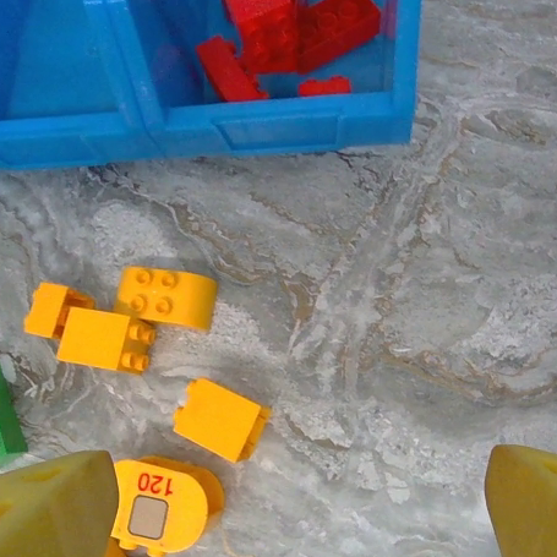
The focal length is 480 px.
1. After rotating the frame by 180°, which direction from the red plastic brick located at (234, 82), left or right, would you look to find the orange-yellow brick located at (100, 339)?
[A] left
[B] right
B
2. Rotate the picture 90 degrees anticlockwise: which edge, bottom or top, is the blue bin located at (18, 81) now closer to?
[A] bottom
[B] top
A
